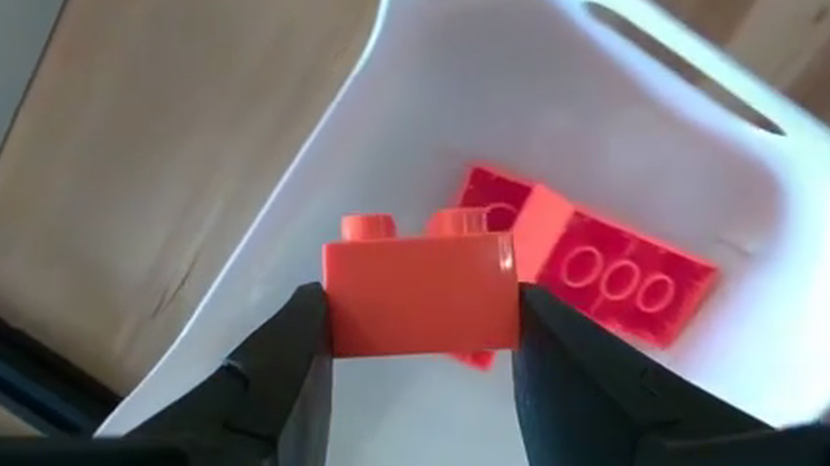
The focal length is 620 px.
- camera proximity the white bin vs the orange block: the orange block
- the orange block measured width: 1.8 cm
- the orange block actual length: 3.0 cm
